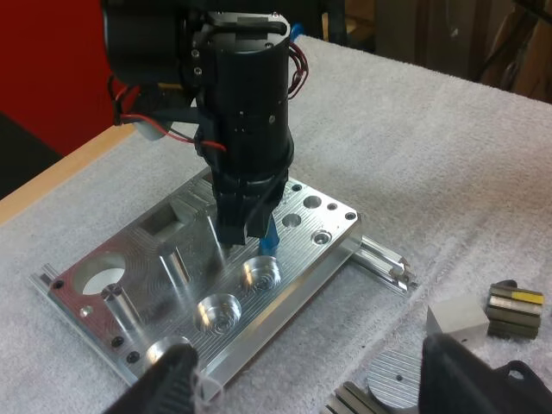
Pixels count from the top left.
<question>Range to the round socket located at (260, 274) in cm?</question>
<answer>44.9 cm.</answer>
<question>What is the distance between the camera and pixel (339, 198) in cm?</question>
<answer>57.6 cm.</answer>
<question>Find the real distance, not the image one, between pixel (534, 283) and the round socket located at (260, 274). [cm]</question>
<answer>24.5 cm.</answer>
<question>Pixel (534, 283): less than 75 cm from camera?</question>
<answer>Yes.</answer>
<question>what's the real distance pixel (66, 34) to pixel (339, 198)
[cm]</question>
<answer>65.3 cm.</answer>
